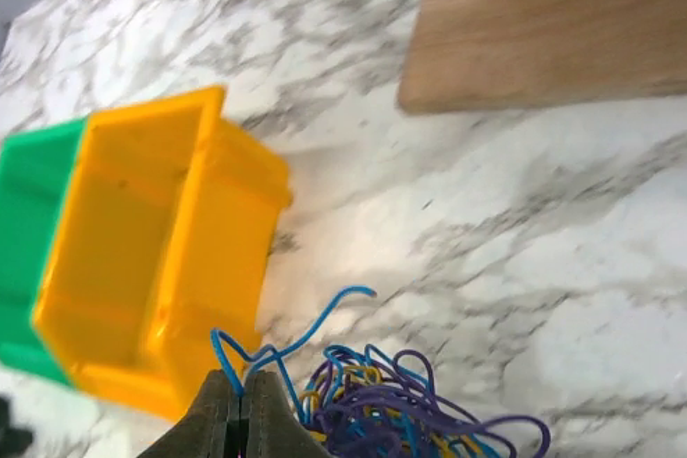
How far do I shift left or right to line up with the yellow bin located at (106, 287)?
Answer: left: 10.1 cm
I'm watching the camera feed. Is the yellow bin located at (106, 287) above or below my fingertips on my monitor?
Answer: above
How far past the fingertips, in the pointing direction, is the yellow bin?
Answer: 16.6 cm
